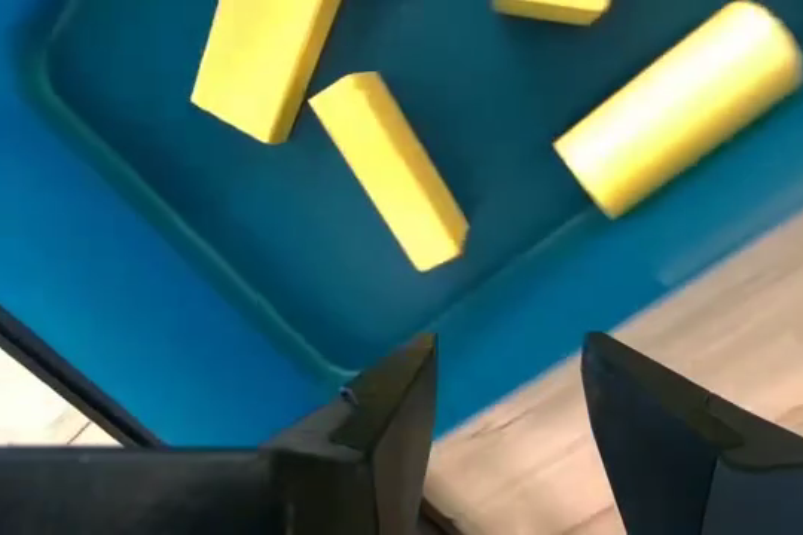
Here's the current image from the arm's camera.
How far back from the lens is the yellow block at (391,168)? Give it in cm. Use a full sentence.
The yellow block at (391,168) sits 13.9 centimetres from the camera.
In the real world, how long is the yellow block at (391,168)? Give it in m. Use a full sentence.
Tip to tip, the yellow block at (391,168) measures about 0.059 metres.
